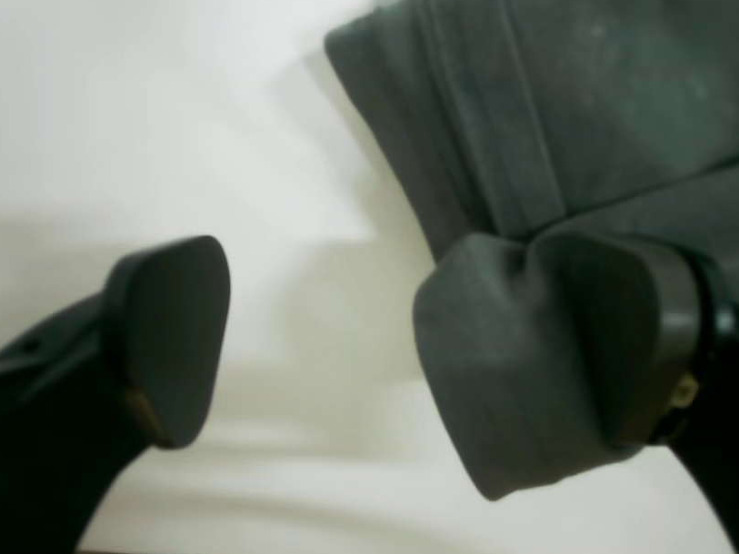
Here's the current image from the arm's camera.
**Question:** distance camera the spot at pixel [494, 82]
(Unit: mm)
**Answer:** 139

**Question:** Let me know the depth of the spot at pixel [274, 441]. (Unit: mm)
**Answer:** 233

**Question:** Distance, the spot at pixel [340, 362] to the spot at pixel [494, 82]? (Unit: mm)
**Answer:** 121

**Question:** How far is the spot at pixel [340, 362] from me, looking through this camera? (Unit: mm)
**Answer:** 204

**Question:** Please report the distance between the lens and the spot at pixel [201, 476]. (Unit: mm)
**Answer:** 256

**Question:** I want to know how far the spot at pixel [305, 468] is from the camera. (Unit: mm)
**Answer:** 229

